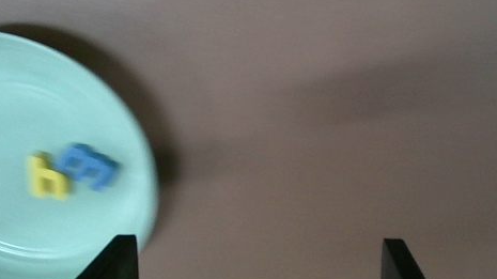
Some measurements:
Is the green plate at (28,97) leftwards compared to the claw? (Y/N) Y
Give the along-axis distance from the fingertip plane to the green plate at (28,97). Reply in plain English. Roughly 4.8in.
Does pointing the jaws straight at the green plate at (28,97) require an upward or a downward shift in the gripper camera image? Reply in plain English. Camera frame says up.
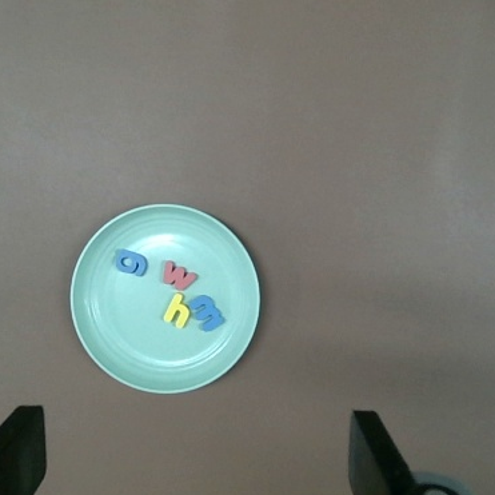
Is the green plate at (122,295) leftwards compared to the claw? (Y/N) Y
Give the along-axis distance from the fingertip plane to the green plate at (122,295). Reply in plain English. Roughly 15.7in.
